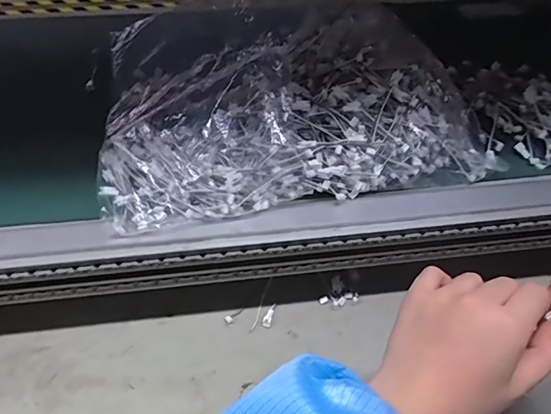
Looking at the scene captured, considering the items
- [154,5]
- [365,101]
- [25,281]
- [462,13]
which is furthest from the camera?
[154,5]

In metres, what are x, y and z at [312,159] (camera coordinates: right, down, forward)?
(0.036, -0.047, 0.456)

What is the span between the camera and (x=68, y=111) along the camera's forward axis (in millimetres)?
555

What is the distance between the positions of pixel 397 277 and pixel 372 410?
0.913ft

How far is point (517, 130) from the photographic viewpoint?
504 millimetres

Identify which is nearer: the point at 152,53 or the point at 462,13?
the point at 152,53

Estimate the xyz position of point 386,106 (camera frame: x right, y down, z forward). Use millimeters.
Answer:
(110, -99, 460)

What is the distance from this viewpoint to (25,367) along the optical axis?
0.461 m

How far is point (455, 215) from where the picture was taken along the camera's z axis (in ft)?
1.482

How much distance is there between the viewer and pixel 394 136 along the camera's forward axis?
1.498 feet

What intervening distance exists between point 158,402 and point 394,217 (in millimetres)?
285

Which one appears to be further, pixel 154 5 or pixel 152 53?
pixel 154 5

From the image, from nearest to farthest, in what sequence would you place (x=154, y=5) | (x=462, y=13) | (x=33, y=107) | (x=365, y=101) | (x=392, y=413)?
1. (x=392, y=413)
2. (x=365, y=101)
3. (x=33, y=107)
4. (x=462, y=13)
5. (x=154, y=5)

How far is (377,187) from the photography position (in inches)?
18.31

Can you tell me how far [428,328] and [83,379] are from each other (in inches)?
13.38

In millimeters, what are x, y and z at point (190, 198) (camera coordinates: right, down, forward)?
(-80, -8, 440)

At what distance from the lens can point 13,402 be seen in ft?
1.443

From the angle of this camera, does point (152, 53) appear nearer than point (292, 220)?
No

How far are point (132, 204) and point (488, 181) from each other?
356 mm

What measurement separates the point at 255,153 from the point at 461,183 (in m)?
0.212

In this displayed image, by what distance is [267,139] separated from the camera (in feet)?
1.463

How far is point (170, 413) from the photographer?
0.436 metres

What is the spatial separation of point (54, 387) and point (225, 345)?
16.7 cm
